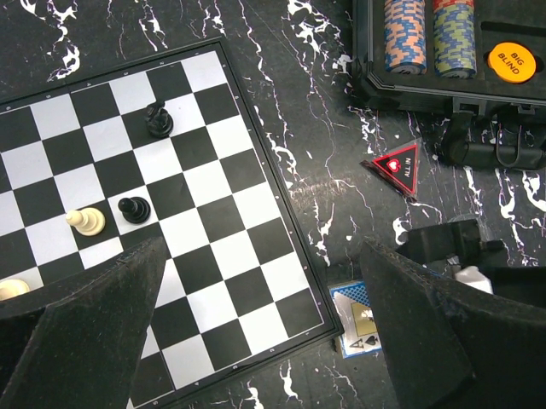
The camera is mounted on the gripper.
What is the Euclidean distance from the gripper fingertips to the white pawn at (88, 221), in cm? 19cm in a straight line.
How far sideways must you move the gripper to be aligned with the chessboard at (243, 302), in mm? Close to 19mm to the left.
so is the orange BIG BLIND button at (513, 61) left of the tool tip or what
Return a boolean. false
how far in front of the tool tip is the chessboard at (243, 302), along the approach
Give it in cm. That'd be 5cm.
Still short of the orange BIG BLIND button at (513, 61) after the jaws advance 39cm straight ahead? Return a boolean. false
